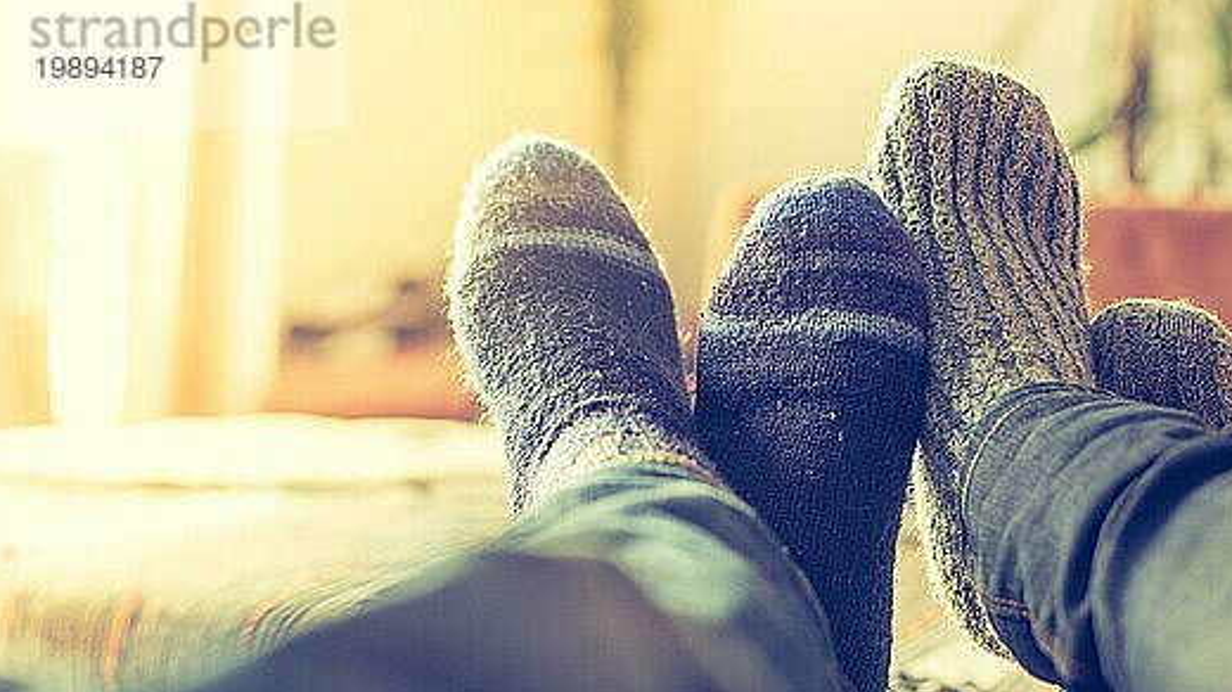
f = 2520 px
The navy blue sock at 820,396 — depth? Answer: The navy blue sock at 820,396 sits about 106.7 centimetres away.
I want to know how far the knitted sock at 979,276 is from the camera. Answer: 111.4 centimetres or so.
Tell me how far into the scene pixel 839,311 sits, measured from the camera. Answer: 109.5 centimetres or so.
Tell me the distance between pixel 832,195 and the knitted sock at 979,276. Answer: Best guess: 7.8 centimetres.
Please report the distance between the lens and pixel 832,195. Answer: Pixel 832,195 sits about 113.9 centimetres away.
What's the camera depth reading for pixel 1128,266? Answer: It's 137.1 centimetres away.
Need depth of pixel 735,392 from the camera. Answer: About 108.4 centimetres from the camera.
